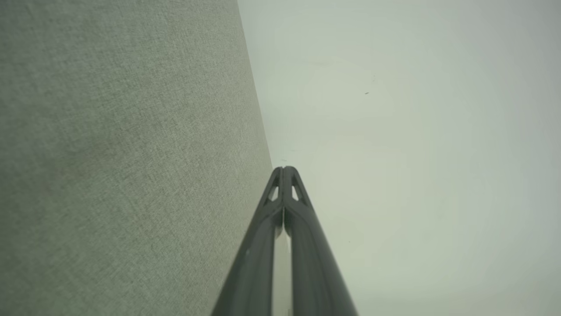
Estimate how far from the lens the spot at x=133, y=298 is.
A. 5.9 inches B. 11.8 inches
A
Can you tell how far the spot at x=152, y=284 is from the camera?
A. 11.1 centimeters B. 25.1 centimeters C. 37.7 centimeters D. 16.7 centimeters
D
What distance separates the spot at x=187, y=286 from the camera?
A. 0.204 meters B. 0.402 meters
A
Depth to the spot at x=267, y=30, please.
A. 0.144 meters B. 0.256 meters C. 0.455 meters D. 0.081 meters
C
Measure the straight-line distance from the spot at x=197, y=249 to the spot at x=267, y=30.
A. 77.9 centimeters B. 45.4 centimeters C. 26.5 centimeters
B
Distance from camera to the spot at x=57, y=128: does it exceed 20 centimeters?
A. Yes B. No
B
